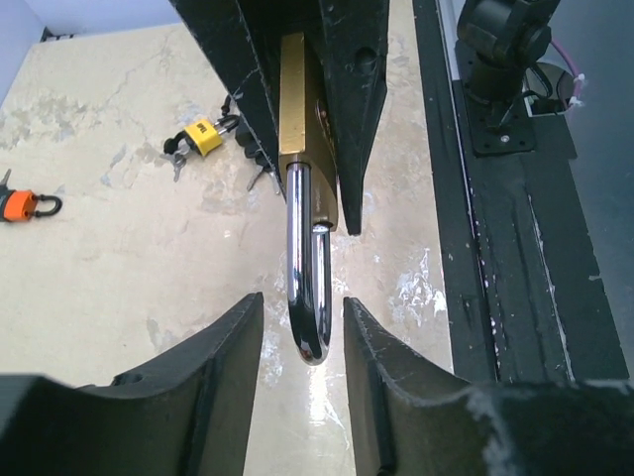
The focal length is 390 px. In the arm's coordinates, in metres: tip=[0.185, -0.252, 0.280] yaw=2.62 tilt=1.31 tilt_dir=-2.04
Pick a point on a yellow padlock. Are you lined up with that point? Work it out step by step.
Yellow padlock: pixel (201, 136)
Going straight down, the gripper lands at: (302, 304)
Gap right in the picture ≈ -0.199 m
Gap up in the picture ≈ 0.314 m
Picture right, in the arm's axes = (cos(yaw), sin(yaw)) = (cos(2.62), sin(2.62)) = (-0.867, 0.498)
Picture up, in the arm's axes = (-sin(yaw), cos(yaw)) = (-0.498, -0.867)
Move = gap right × picture right + gap up × picture up = -0.199 × (-0.867, 0.498) + 0.314 × (-0.498, -0.867) = (0.016, -0.371) m
Goal = tip + move = (0.185, -0.252) + (0.016, -0.371) = (0.201, -0.623) m
Length of the move = √(0.016² + (-0.371)²) = 0.371 m
Lined up (within 0.02 m)? 0.371 ≥ 0.02, so no
